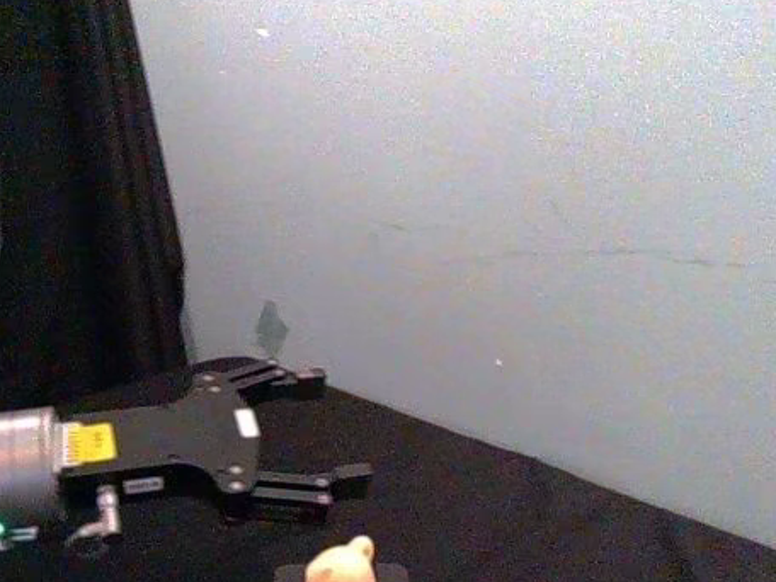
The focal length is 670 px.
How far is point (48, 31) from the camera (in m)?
0.859
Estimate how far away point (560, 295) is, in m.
0.499
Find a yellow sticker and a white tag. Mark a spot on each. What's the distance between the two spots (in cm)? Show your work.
Yellow sticker: pixel (87, 441), depth ≈ 32.6 cm
White tag: pixel (247, 419), depth ≈ 34.7 cm
Difference in the image plane ≈ 7.7 cm
Depth difference = 34.7 - 32.6 = 2.1 cm
Distance = √(difference in the image plane² + depth difference²) = √(7.7² + 2.1²) = 8.0 cm
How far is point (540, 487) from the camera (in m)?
0.508
